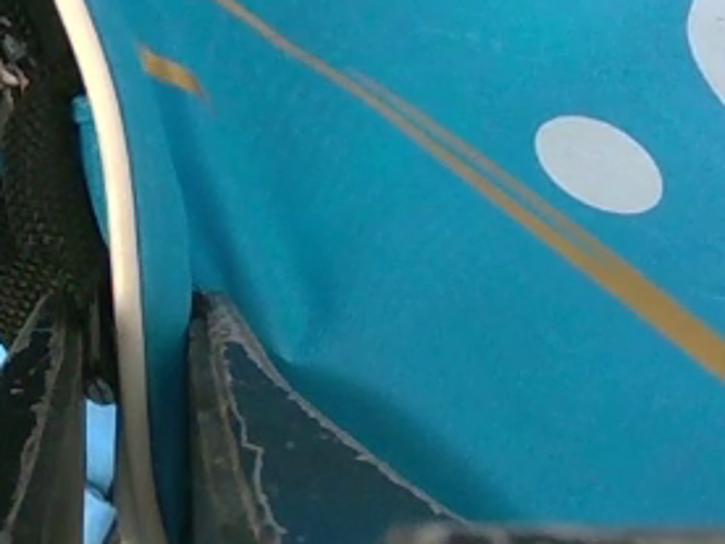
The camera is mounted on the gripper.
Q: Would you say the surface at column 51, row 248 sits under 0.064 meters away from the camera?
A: no
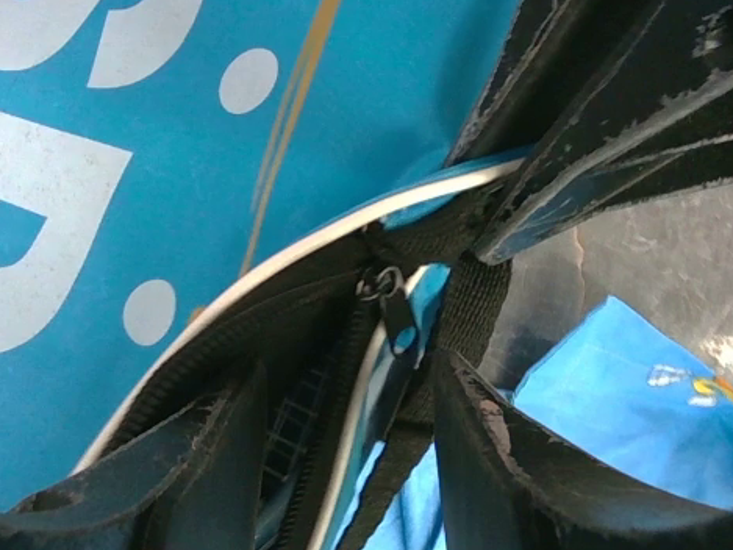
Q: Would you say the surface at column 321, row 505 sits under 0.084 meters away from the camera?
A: no
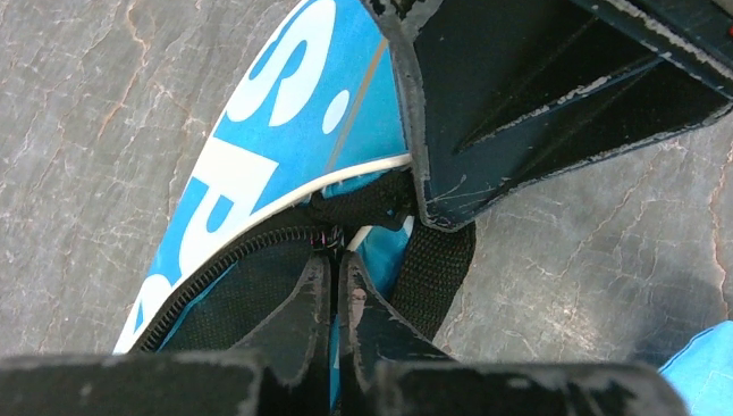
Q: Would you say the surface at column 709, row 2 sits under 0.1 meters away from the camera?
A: yes
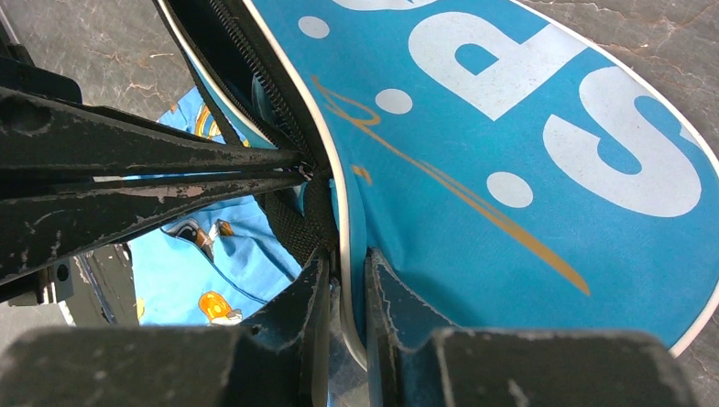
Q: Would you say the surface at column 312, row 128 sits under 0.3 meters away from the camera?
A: yes
